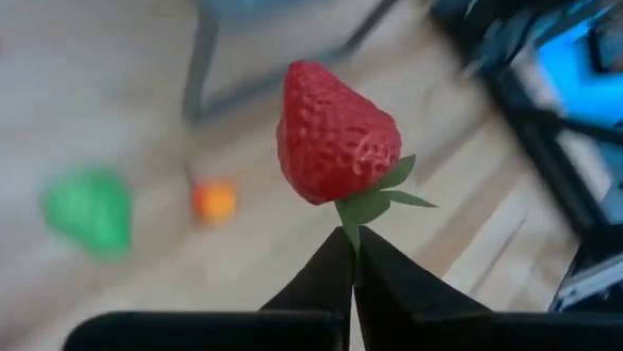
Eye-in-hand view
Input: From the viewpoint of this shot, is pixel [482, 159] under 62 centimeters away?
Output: yes
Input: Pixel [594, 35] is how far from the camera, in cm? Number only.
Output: 22.2
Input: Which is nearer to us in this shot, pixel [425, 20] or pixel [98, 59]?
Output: pixel [98, 59]
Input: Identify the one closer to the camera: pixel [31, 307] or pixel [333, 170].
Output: pixel [333, 170]
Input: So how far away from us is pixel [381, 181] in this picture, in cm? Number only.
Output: 9.1
